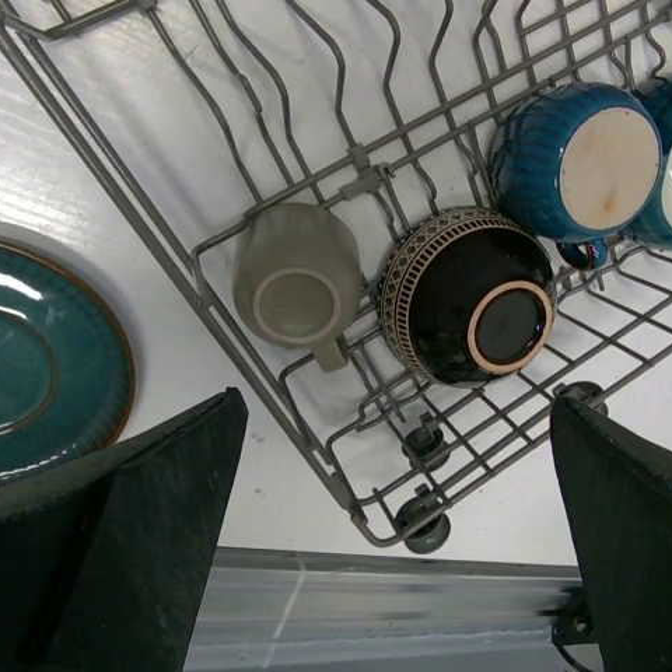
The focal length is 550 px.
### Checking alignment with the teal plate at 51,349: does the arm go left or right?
left

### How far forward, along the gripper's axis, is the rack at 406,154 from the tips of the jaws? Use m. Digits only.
0.193

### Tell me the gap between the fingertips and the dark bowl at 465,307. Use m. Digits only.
0.145

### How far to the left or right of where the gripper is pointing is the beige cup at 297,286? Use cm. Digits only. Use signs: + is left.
5.0

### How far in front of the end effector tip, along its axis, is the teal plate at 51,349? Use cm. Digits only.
8.1

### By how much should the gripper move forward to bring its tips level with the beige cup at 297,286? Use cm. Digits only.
9.5

